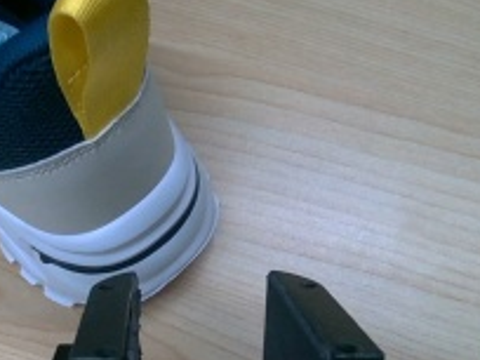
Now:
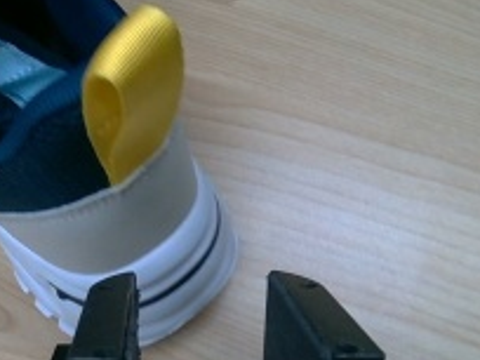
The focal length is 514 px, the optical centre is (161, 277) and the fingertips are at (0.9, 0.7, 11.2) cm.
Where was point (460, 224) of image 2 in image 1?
[437, 183]
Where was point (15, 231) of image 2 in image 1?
out of view
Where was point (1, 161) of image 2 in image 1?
out of view
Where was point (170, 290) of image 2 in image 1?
[150, 250]
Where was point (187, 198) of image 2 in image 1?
[164, 155]
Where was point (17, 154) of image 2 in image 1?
out of view
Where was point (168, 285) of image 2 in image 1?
[147, 245]
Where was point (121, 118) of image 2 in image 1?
[89, 60]
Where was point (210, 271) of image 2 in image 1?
[191, 232]
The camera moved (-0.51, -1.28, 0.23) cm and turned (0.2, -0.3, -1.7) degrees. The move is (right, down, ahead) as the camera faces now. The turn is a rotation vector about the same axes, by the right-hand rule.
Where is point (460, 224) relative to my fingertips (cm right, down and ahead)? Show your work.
Same point in image 1: (437, 183)
Lens distortion: small
With the camera's turn undone = (437, 183) rotated by (-0.2, 0.3, 1.7) degrees = (443, 193)
Shift in y = 193 - 224 = -31 px
Pixels from centre = 193 - 277 = -84 px
Depth = (focal length * move down - pixels from centre * move ahead) / shift = (514 * (-1.28) - (-84) * 0.23) / (-31) = (-657.92 - (-19.32)) / (-31) = -638.6 / (-31) = 20.6 cm
Right of the camera = (x - centre x) * depth / focal length = (460 - 161) * 20.6 / 514 = 12.0 cm
Down from the camera = (y - centre y) * depth / focal length = (224 - 277) * 20.6 / 514 = -2.1 cm
Offset = (right, down, depth) - fingertips = (12.0, -2.1, 20.6) - (0.9, 0.7, 11.2) = (11.1, -2.8, 9.4) cm
Is that point where the fingertips would close? no
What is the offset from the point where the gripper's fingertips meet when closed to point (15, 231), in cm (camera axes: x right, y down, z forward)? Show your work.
Same point in image 1: out of view, so can't triangulate
Depth by eye ≈ 15.5 cm
Right of the camera = (x - centre x) * depth / focal length = (15 - 161) * 15.5 / 514 = -4.4 cm
Down from the camera = (y - centre y) * depth / focal length = (231 - 277) * 15.5 / 514 = -1.4 cm
Offset = (right, down, depth) - fingertips = (-4.4, -1.4, 15.5) - (0.9, 0.7, 11.2) = (-5.3, -2.1, 4.3) cm
Is that point where the fingertips would close? no
